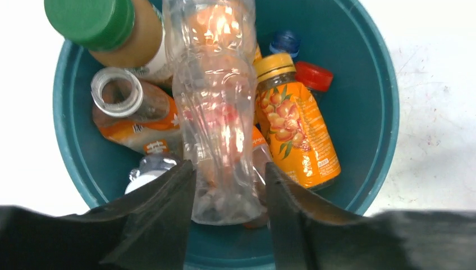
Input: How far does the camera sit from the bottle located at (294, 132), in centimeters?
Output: 19.1 cm
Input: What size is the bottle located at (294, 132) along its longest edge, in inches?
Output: 4.6 in
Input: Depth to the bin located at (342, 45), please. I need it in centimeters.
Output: 22.0 cm
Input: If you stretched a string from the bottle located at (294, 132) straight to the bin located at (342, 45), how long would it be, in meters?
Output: 0.099 m
